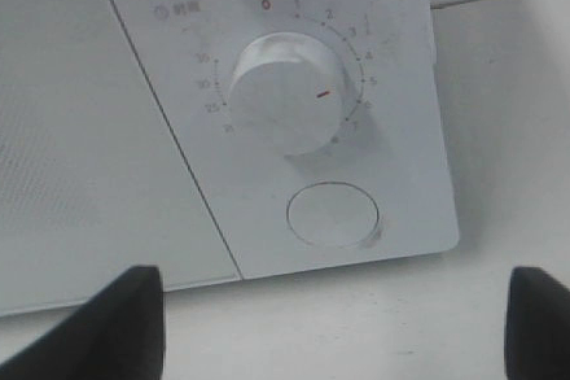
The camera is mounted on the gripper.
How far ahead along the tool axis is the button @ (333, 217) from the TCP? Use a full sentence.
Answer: The axial distance from the jaws to the button @ (333, 217) is 12.5 cm.
